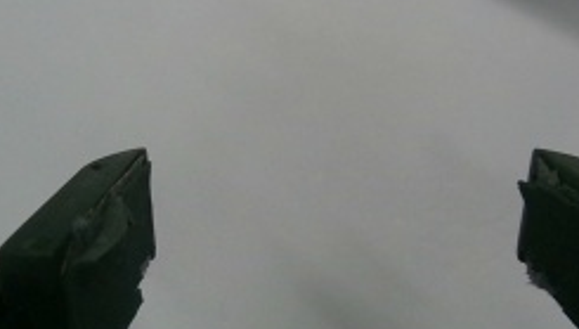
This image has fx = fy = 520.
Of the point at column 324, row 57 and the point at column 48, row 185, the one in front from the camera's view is the point at column 48, row 185.
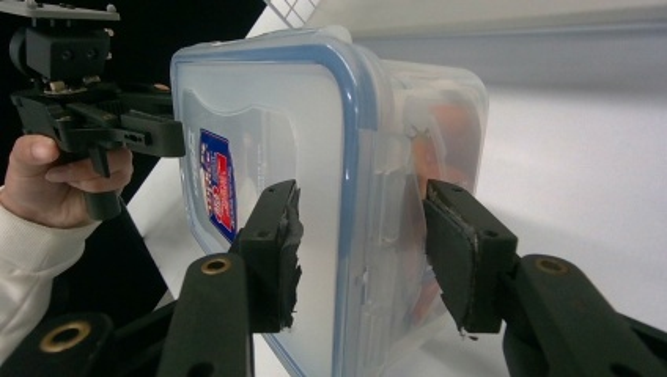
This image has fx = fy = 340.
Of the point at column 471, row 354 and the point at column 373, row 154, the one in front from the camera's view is the point at column 373, row 154.
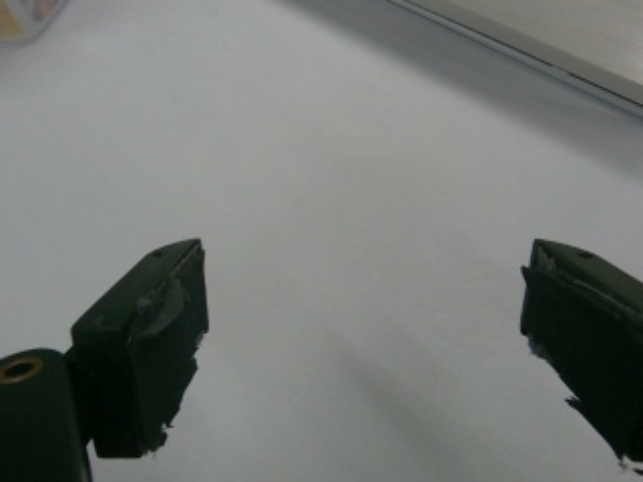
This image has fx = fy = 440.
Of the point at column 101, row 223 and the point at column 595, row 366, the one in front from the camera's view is the point at column 595, row 366.
